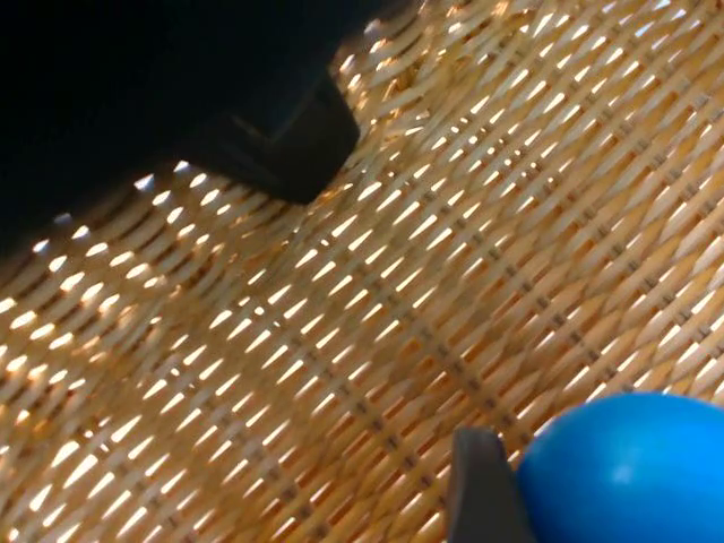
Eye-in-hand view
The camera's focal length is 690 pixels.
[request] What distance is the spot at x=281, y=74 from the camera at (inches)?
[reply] 5.5 in
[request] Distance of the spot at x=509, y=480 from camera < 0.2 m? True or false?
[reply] True
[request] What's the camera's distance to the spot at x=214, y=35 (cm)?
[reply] 12.9 cm
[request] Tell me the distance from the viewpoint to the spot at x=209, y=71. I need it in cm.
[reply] 13.1 cm
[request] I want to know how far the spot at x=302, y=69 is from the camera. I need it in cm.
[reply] 14.1 cm
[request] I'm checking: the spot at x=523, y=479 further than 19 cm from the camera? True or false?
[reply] False
